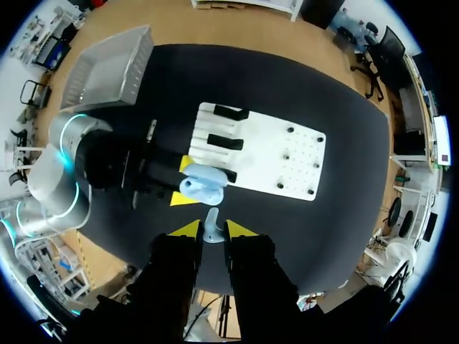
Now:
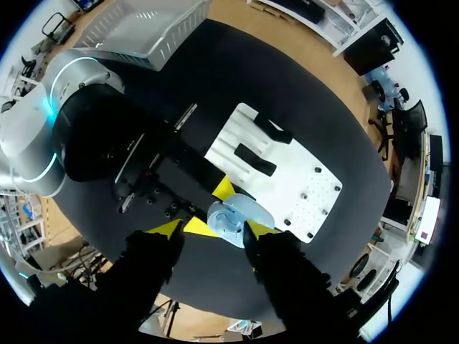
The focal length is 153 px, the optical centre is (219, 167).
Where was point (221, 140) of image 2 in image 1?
[195, 138]
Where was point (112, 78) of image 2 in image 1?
[101, 123]
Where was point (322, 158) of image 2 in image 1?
[292, 118]
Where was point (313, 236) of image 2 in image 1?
[315, 191]
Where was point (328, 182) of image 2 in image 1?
[308, 137]
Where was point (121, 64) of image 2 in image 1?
[104, 109]
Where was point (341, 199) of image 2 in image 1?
[330, 148]
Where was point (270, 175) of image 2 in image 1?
[240, 149]
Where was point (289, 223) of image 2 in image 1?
[282, 186]
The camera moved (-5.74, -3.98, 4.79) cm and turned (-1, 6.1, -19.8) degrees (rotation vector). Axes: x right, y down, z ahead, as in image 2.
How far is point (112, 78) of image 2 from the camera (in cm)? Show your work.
Same point in image 1: (101, 123)
Lens distortion: too large to triangulate
Estimated depth ≈ 11.6 cm
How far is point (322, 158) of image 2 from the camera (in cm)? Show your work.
Same point in image 1: (292, 118)
Lens distortion: too large to triangulate
Estimated depth ≈ 26.7 cm
